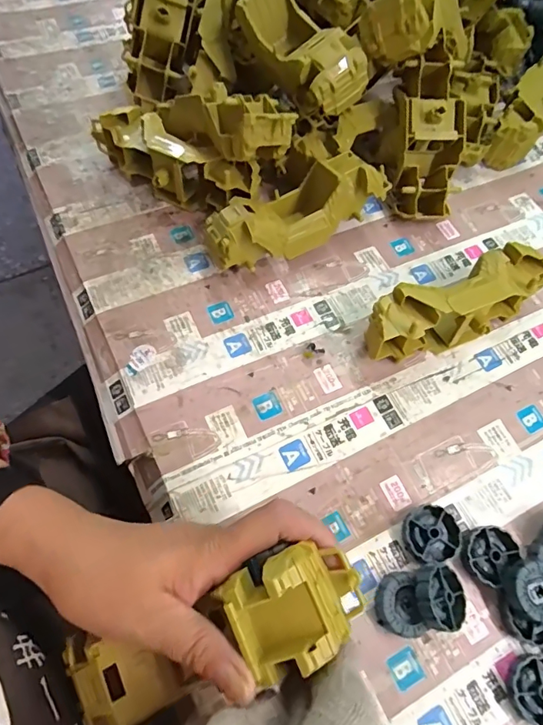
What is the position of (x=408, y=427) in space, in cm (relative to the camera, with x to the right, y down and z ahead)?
(10.9, 5.2, 37.1)

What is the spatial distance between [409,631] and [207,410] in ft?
0.68

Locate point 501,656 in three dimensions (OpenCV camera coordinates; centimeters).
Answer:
(15.4, 19.7, 31.2)

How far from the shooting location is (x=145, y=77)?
0.52 metres

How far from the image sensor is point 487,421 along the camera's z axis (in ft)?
1.24

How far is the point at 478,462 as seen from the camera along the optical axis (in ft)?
1.20

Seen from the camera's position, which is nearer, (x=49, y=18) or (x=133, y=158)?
(x=133, y=158)

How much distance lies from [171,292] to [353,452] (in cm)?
21.0

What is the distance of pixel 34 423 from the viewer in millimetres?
426

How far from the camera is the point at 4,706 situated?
9.51 inches

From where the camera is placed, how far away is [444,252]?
0.45m

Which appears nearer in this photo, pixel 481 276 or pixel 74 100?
pixel 481 276

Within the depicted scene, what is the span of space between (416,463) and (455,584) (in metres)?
0.09

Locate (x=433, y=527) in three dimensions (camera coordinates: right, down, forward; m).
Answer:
(0.115, 0.118, 0.330)

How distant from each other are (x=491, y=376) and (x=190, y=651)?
0.31 m

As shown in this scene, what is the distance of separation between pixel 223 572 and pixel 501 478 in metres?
0.24

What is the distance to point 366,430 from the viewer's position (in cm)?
36.7

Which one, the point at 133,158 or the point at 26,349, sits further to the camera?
the point at 26,349

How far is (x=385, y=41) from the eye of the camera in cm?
39.1

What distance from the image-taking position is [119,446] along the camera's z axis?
0.36m

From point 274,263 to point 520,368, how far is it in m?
0.24

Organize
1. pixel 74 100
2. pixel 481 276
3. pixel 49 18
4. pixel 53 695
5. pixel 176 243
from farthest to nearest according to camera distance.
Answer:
pixel 49 18 → pixel 74 100 → pixel 176 243 → pixel 481 276 → pixel 53 695

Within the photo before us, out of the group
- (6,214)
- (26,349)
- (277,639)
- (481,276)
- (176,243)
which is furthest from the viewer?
(6,214)
